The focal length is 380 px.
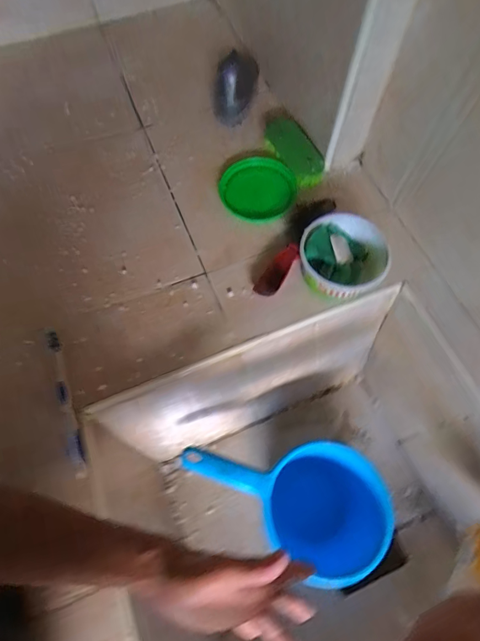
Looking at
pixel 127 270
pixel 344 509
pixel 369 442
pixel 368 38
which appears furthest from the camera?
pixel 369 442

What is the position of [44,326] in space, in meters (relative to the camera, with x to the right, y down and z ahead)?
(-0.263, 0.008, 0.513)

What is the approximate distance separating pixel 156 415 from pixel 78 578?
225 mm

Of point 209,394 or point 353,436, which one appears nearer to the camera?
point 209,394

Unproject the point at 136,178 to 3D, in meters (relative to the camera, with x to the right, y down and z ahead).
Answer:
(-0.168, -0.231, 0.620)

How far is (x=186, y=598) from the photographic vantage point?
29.4 cm

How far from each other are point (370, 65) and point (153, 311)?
398mm

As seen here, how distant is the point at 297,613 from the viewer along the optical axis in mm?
355

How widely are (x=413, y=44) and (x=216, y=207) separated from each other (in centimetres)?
32.0

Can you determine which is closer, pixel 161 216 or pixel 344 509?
pixel 344 509

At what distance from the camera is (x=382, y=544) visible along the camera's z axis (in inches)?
17.73

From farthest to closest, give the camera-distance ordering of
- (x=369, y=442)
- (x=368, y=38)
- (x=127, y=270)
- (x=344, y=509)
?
1. (x=369, y=442)
2. (x=127, y=270)
3. (x=344, y=509)
4. (x=368, y=38)

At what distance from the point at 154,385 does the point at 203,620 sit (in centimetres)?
24.2

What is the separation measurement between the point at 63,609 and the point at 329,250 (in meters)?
0.49

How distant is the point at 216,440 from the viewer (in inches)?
23.83

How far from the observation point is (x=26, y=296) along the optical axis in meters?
0.54

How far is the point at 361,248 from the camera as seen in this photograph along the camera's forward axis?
0.53 metres

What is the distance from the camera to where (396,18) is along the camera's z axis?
1.351ft

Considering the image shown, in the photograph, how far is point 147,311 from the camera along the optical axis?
50.7 cm

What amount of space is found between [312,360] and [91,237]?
36.7cm

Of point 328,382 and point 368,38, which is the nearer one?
point 368,38

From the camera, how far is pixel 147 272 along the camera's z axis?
530 millimetres

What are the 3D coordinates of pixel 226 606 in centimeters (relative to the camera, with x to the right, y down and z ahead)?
(-1.1, 22.3, 29.8)
